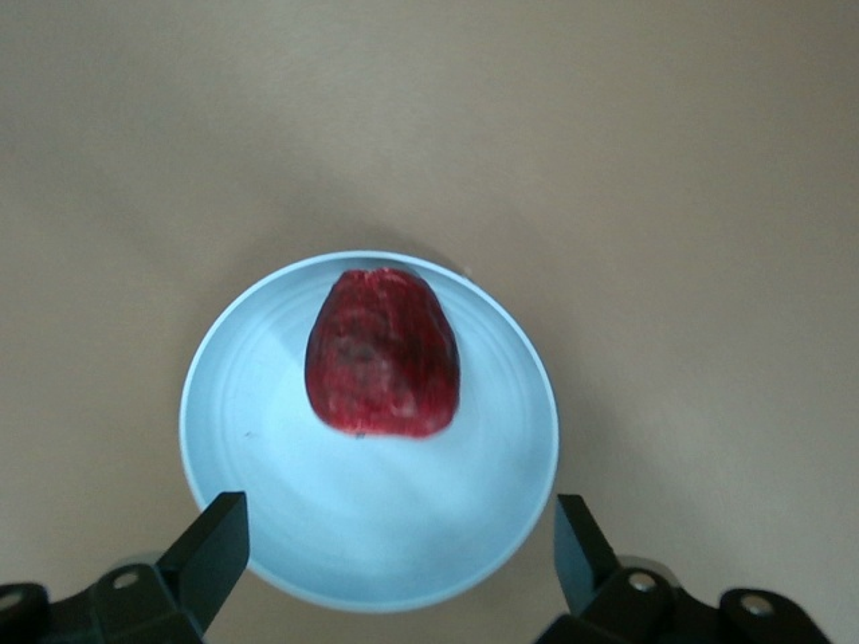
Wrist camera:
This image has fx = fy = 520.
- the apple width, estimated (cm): 6.8
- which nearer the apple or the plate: apple
